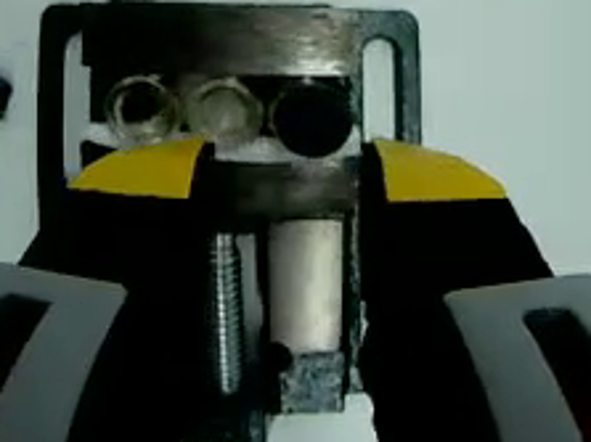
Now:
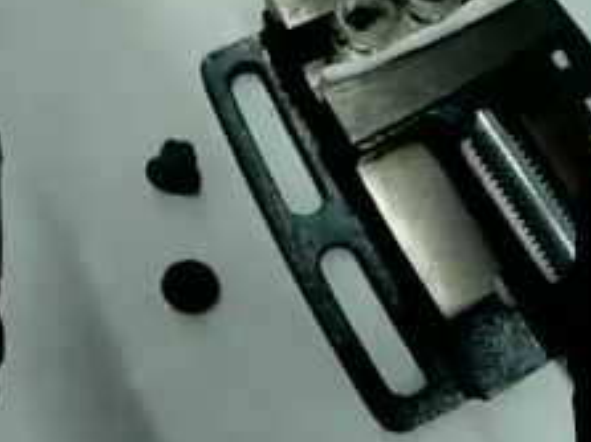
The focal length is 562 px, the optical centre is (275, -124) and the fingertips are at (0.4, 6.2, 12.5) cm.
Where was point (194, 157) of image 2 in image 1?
[9, 92]
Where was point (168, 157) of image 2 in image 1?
out of view
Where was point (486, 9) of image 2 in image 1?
[266, 157]
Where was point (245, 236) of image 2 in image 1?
[21, 170]
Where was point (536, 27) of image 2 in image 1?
[316, 197]
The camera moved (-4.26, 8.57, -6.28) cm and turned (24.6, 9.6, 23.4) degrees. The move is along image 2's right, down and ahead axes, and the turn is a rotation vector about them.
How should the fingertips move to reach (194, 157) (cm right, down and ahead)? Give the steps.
In image 1: (9, 92)
Lens distortion: too large to triangulate
Depth by eye ≈ 17.0 cm
Right of the camera ≈ -2.7 cm
Down from the camera ≈ 9.4 cm
Offset = (right, down, depth) - fingertips = (-2.7, 9.4, 17.0) - (0.4, 6.2, 12.5) = (-3.1, 3.2, 4.5) cm
Between the fingers? no
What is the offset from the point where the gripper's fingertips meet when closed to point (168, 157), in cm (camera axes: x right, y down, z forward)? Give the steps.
In image 1: out of view, so can't triangulate
Depth by eye ≈ 16.6 cm
Right of the camera ≈ -3.5 cm
Down from the camera ≈ 9.3 cm
Offset = (right, down, depth) - fingertips = (-3.5, 9.3, 16.6) - (0.4, 6.2, 12.5) = (-3.9, 3.1, 4.1) cm
Between the fingers? no
